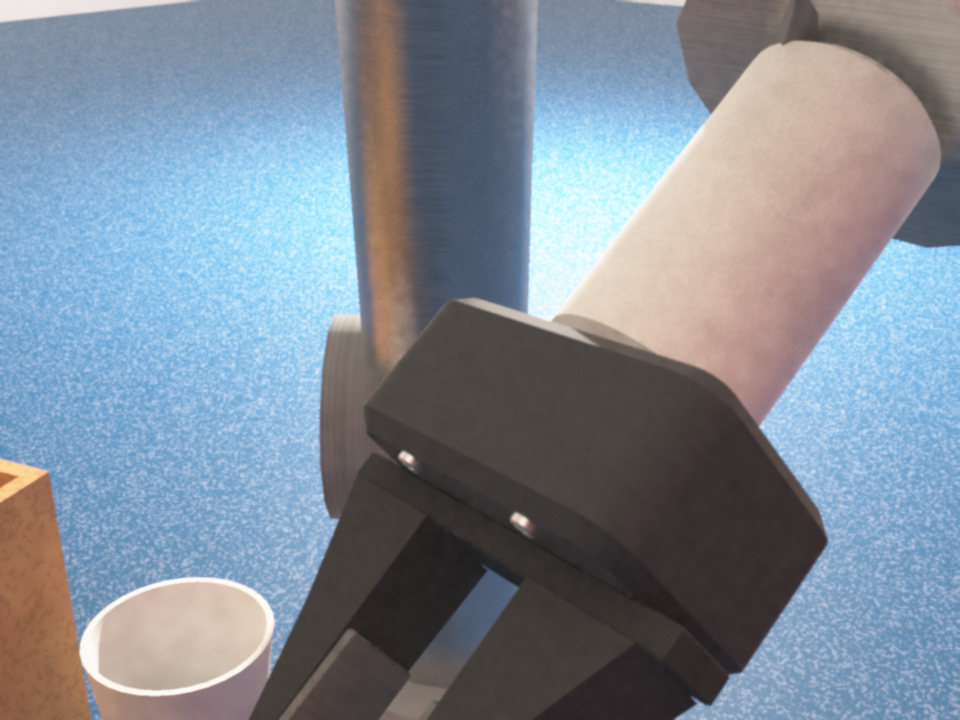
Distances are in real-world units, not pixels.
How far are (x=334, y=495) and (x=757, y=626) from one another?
1.260ft

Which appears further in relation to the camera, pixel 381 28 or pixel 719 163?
pixel 381 28

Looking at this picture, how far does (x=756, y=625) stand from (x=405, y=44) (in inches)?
11.77

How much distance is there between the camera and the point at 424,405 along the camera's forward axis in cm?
20.3

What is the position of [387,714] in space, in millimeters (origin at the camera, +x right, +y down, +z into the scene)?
(-48, 184, 589)

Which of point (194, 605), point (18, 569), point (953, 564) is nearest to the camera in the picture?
point (18, 569)

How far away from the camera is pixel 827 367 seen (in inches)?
42.35

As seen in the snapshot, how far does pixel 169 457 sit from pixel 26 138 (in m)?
1.232

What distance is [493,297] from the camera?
50.1cm

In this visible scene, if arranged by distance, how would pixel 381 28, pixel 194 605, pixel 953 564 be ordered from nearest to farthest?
pixel 381 28
pixel 194 605
pixel 953 564

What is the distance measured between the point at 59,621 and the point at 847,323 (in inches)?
34.04

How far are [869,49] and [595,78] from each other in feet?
7.680

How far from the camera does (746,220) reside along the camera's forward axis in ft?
0.649

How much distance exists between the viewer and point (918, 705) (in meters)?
0.647

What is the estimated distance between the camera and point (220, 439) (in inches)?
36.92

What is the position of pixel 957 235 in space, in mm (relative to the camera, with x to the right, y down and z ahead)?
(100, -26, 237)

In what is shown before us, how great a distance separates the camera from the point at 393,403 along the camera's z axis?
209 millimetres

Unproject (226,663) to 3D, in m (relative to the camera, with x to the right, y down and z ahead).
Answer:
(-0.132, 0.158, 0.593)

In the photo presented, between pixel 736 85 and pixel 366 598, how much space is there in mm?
120

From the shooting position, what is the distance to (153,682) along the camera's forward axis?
0.588 m

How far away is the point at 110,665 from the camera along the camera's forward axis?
561 millimetres

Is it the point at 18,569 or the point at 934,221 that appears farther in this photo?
the point at 18,569

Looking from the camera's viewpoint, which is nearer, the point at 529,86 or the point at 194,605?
the point at 529,86
